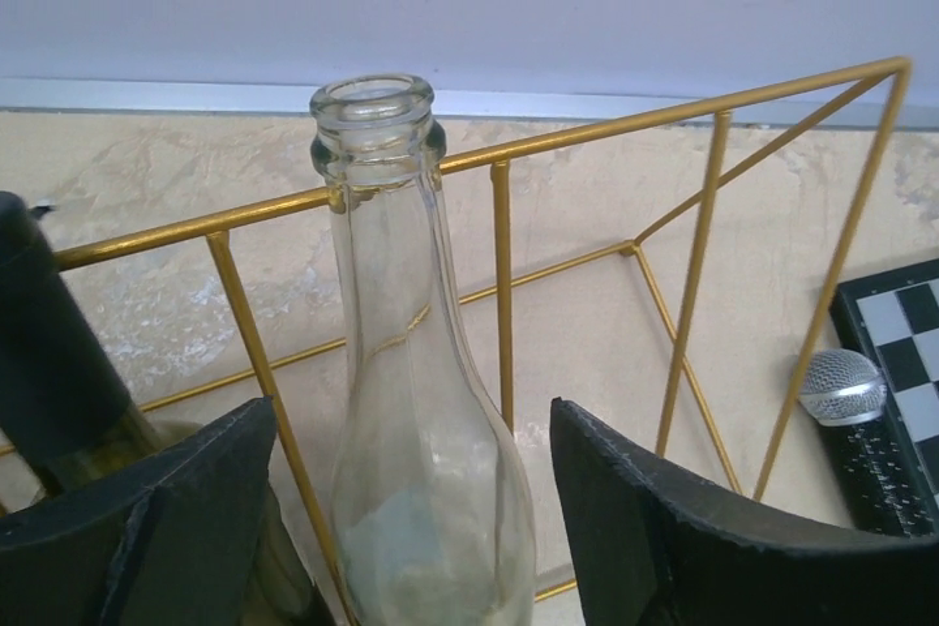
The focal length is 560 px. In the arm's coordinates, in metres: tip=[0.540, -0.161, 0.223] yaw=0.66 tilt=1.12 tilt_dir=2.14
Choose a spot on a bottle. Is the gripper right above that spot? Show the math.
Bottle: at (431, 515)
Where the gripper would land: (401, 418)
Gap right in the image ≈ 0.012 m
Gap up in the image ≈ -0.030 m
Image right, in the arm's axes = (cos(yaw), sin(yaw)) = (cos(0.66), sin(0.66)) = (0.790, 0.613)
Image up, in the arm's axes = (-sin(yaw), cos(yaw)) = (-0.613, 0.790)
Move = gap right * image right + gap up * image up = 0.012 * (0.790, 0.613) + (-0.030) * (-0.613, 0.790) = (0.028, -0.016) m
Goal = tip + move = (0.540, -0.161) + (0.028, -0.016) = (0.568, -0.177) m
Distance to move = sqrt(0.028^2 + (-0.016)^2) = 0.032 m
Lined up (within 0.02 m)? 0.032 >= 0.02, so no
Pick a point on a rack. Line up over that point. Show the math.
Rack: at (861, 77)
Where the gripper would land: (401, 418)
Gap right in the image ≈ 0.163 m
Gap up in the image ≈ 0.123 m
Image right, in the arm's axes = (cos(yaw), sin(yaw)) = (cos(0.66), sin(0.66)) = (0.790, 0.613)
Image up, in the arm's axes = (-sin(yaw), cos(yaw)) = (-0.613, 0.790)
Move = gap right * image right + gap up * image up = 0.163 * (0.790, 0.613) + 0.123 * (-0.613, 0.790) = (0.053, 0.197) m
Goal = tip + move = (0.540, -0.161) + (0.053, 0.197) = (0.593, 0.036) m
Distance to move = sqrt(0.053^2 + 0.197^2) = 0.204 m
Lined up to begin with (within 0.02 m)? 0.204 >= 0.02, so no
